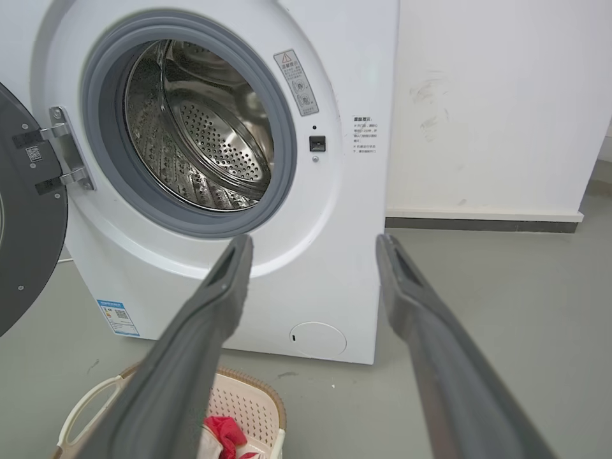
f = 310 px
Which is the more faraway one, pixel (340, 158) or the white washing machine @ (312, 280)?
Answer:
The white washing machine @ (312, 280).
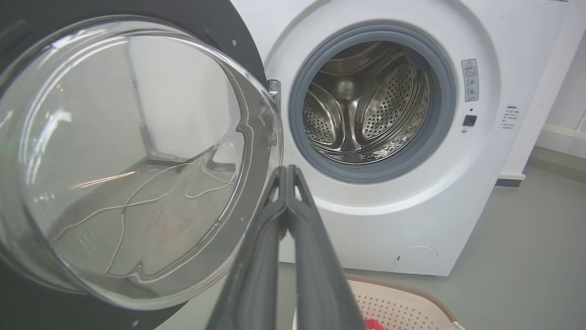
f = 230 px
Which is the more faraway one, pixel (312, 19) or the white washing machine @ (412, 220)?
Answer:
The white washing machine @ (412, 220).
